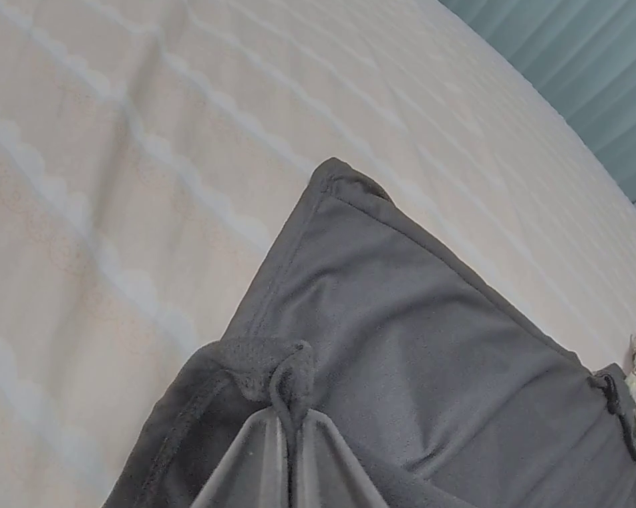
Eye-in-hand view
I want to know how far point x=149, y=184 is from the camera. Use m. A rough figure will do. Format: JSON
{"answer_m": 0.20}
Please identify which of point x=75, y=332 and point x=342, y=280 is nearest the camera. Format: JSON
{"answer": "point x=75, y=332"}
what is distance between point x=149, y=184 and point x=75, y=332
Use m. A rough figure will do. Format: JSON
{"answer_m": 0.10}
